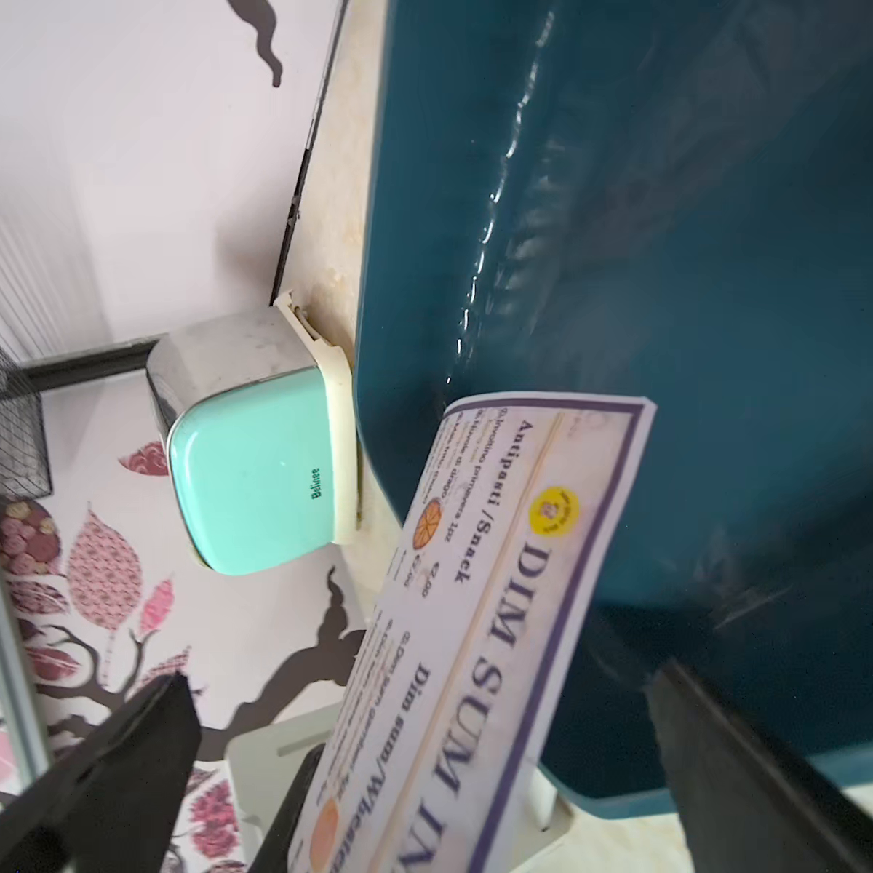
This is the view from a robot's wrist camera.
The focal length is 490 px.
Could you work out how far sideways the hand must move to line up with the dark teal plastic tub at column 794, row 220 in millimeters?
Answer:
Right: 114 millimetres
Distance of the white printed paper menu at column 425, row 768 from the gripper fingertips in millimeters?
Answer:
Approximately 33 millimetres
What vertical offset, in the gripper frame, lies between the dark teal plastic tub and the gripper's approach axis in millimeters?
Answer:
Up: 72 millimetres
Determine the axial distance between the fingertips and the dark teal plastic tub. Report lengths in millimeters.
Answer:
Approximately 101 millimetres
